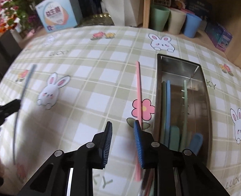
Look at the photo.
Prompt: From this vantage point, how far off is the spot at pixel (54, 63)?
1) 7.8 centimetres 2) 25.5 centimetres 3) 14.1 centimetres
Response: 2

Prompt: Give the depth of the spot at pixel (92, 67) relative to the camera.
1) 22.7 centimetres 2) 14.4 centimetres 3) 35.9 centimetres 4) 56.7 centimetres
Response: 1

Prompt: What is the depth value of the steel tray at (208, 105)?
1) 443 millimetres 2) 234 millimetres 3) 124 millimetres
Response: 3

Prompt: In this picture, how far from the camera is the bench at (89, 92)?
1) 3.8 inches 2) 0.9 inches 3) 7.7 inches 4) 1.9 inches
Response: 3

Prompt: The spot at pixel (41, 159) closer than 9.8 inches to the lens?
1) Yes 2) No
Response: 1

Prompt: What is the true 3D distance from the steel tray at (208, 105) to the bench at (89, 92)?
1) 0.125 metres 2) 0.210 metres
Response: 2

